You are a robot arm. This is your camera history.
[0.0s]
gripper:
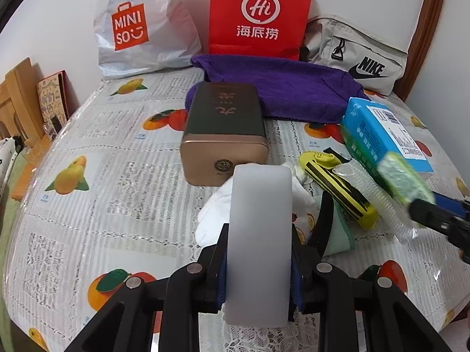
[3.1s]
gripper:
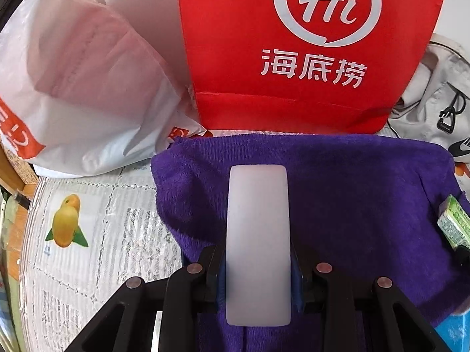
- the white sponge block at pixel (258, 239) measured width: 3 cm
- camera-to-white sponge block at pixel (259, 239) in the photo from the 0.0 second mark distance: 9 cm
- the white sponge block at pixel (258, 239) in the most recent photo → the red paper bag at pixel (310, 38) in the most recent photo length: 15 cm
